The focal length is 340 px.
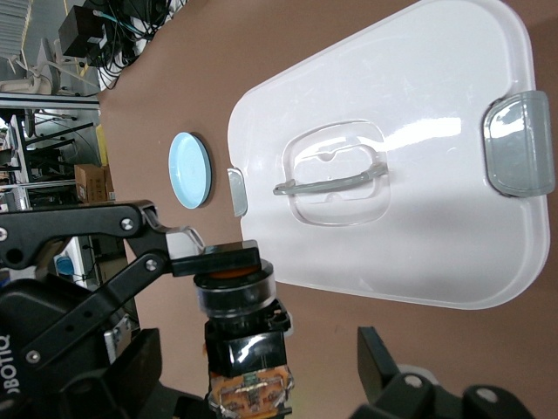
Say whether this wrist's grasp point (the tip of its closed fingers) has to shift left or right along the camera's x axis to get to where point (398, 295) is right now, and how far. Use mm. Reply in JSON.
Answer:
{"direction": "right", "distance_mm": 115}

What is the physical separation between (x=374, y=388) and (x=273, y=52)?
1.836 ft

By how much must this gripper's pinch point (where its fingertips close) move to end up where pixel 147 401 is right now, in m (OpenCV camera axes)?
(-0.077, 0.066, 0.057)

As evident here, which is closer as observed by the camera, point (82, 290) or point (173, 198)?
point (82, 290)

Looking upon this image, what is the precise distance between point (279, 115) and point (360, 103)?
10.4 centimetres

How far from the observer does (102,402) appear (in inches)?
3.82

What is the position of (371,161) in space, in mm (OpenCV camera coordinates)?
(80, -44, 299)

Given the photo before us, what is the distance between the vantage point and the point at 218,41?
2.218ft

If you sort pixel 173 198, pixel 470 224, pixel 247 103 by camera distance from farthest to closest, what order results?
pixel 173 198
pixel 247 103
pixel 470 224

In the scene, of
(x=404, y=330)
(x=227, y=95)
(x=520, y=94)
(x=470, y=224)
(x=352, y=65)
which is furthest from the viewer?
(x=227, y=95)

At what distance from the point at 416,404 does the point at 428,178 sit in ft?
0.66

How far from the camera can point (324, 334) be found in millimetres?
584

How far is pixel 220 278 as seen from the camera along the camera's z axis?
0.493 feet

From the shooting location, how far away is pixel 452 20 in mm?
230

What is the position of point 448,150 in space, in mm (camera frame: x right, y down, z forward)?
(123, -44, 247)

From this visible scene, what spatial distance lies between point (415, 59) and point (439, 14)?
3.2cm

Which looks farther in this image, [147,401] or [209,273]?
[147,401]

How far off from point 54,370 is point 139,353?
38 millimetres

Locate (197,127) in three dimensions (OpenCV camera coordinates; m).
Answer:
(-0.194, -0.195, 0.782)

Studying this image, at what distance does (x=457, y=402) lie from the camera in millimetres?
100

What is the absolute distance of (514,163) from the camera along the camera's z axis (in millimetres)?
217

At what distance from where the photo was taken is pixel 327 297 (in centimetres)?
56.7

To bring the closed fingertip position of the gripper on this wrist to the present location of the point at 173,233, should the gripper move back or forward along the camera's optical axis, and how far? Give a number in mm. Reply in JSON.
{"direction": "back", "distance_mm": 19}

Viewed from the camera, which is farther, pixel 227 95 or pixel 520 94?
pixel 227 95

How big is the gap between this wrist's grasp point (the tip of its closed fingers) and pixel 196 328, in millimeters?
873

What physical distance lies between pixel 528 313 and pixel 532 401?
0.325ft

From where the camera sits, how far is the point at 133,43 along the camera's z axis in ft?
3.10
